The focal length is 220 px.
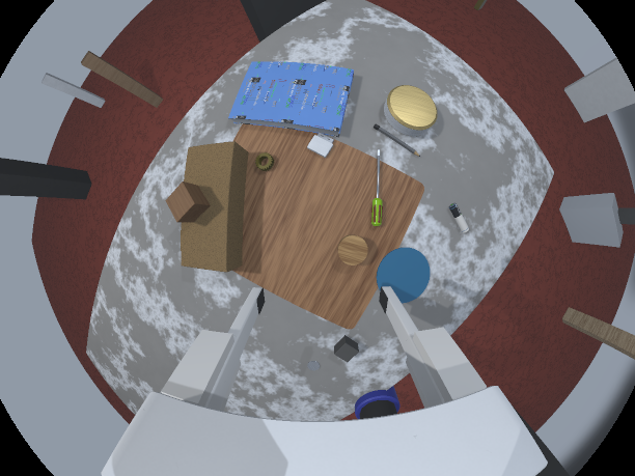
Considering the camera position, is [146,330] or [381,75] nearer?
[381,75]

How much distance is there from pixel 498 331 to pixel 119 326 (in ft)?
6.814

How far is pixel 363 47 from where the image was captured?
11.90 inches

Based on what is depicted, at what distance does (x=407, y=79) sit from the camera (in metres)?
0.301

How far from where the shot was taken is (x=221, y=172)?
280mm

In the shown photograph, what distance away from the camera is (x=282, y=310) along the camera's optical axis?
0.343 meters

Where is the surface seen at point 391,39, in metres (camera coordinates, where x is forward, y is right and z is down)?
(0.296, 0.151, -0.398)

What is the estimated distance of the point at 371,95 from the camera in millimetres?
310

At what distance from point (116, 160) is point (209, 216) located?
6.776 ft

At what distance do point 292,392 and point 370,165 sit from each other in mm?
435

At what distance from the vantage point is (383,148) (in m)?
0.315

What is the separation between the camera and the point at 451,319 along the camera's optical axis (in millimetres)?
321

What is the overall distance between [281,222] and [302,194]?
0.175 feet

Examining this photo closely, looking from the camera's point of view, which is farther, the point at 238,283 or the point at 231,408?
the point at 231,408

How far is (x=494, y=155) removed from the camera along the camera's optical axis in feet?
0.970

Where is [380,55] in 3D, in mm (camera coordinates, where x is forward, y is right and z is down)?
(301, 120, -344)

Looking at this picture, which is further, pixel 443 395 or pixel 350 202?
pixel 350 202
